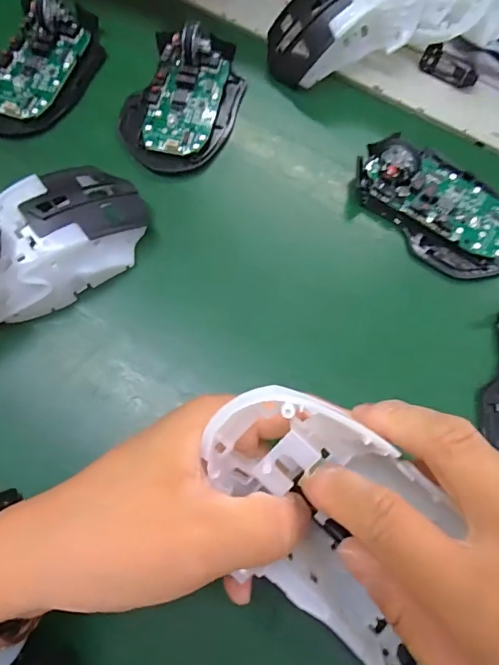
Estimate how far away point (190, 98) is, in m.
0.282
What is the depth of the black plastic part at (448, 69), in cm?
31.6
